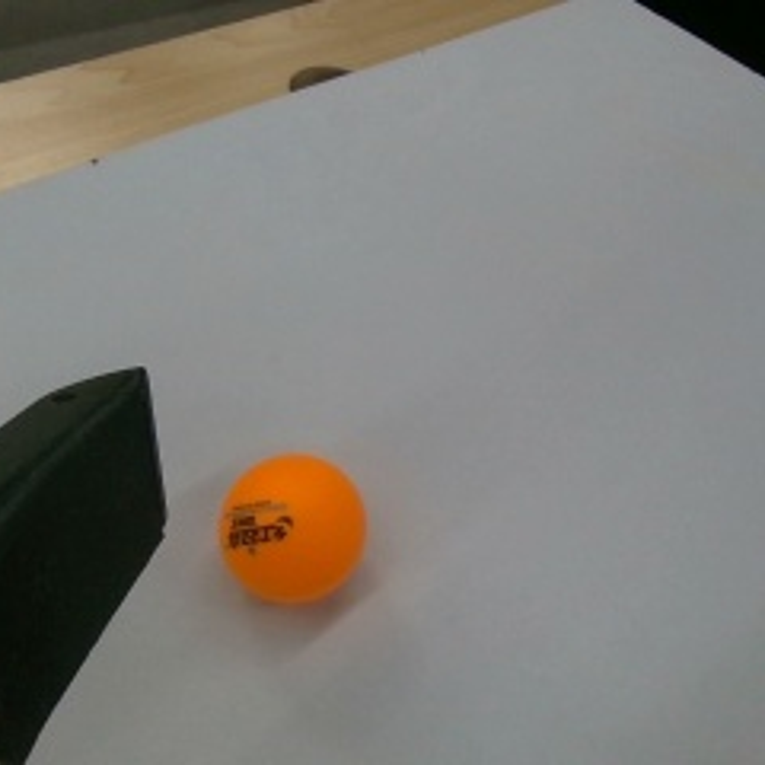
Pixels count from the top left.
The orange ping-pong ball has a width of 37 millimeters.
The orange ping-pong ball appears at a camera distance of 173 millimeters.
